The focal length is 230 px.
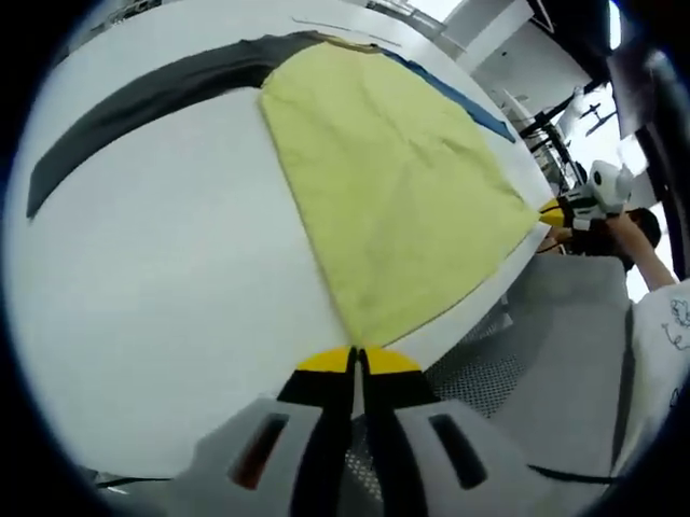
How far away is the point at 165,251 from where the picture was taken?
9.5 cm

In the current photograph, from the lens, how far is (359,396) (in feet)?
0.38

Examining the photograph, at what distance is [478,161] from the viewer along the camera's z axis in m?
0.27

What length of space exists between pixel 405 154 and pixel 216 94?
192 millimetres

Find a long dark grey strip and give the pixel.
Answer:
(140, 97)

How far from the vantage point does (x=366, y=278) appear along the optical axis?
142mm

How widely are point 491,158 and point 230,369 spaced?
41.4cm

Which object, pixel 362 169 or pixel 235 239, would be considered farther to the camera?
pixel 362 169

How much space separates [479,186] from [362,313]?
0.23 meters

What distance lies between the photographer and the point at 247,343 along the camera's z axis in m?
0.10

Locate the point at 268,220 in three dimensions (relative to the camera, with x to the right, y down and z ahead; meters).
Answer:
(-0.052, -0.020, 0.129)

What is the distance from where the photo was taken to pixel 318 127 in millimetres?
166

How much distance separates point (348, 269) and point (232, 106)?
0.17 metres

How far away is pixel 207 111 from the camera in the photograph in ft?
0.43

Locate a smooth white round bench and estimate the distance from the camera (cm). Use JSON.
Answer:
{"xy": [162, 280], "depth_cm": 9.0}

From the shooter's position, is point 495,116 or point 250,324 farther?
point 495,116

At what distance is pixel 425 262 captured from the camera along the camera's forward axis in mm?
167

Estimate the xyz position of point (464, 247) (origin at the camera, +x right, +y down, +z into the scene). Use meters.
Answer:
(0.102, -0.006, 0.195)

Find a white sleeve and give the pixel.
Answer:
(666, 323)

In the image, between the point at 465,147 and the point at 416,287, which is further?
the point at 465,147
